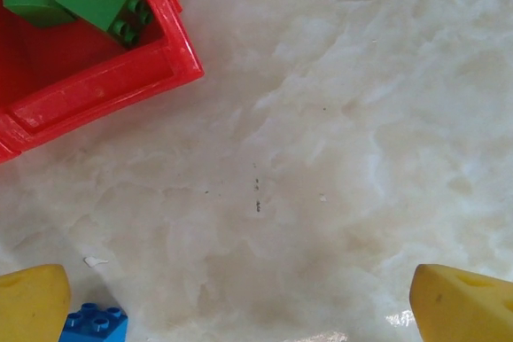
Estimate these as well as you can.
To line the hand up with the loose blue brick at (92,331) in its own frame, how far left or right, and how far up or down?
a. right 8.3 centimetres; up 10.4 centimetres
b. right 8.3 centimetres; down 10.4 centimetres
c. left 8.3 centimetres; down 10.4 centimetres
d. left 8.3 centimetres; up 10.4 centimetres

c

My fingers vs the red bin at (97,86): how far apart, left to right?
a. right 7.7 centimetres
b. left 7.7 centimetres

b

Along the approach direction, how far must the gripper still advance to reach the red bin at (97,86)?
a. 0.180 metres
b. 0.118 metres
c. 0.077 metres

b

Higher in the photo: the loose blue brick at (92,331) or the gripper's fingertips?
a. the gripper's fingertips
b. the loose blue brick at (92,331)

a

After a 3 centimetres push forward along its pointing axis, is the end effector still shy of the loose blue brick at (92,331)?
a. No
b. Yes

b

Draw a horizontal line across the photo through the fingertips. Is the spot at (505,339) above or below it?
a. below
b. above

a

